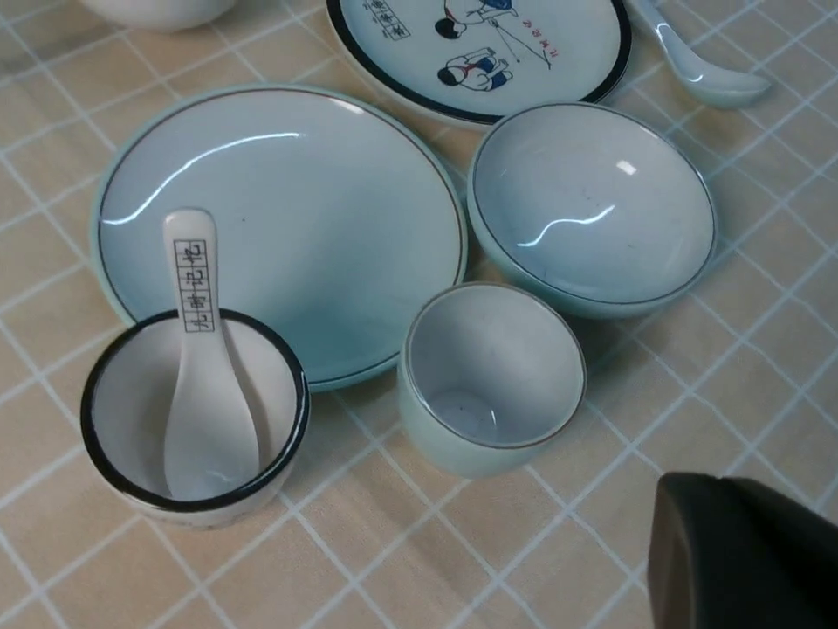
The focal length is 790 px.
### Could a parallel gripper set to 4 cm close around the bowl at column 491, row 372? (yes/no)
No

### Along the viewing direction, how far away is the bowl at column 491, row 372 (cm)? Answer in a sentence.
The bowl at column 491, row 372 appears at a camera distance of 36.4 cm.

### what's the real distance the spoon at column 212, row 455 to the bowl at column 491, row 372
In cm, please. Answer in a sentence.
The spoon at column 212, row 455 and the bowl at column 491, row 372 are 12.9 cm apart.

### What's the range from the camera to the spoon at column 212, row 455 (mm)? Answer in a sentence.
In this image, the depth of the spoon at column 212, row 455 is roughly 324 mm.

